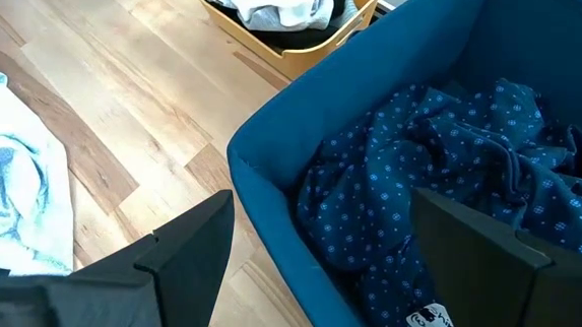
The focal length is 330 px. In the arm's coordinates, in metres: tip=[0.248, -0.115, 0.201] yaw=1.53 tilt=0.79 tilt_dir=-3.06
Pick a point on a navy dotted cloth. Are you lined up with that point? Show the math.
Navy dotted cloth: at (443, 185)
Where the gripper would land, going straight down: (336, 251)
Error right in the picture ≈ 0.077 m
Error up in the picture ≈ 0.042 m
Picture right, in the arm's axes = (cos(yaw), sin(yaw)) = (cos(1.53), sin(1.53)) = (0.041, 0.999)
Picture up, in the arm's axes = (-sin(yaw), cos(yaw)) = (-0.999, 0.041)
Move = error right × picture right + error up × picture up = 0.077 × (0.041, 0.999) + 0.042 × (-0.999, 0.041) = (-0.039, 0.079) m
Target = tip + move = (0.248, -0.115) + (-0.039, 0.079) = (0.209, -0.036) m
Distance to move = √((-0.039)² + 0.079²) = 0.088 m
Lined up (within 0.02 m)? 0.088 ≥ 0.02, so no
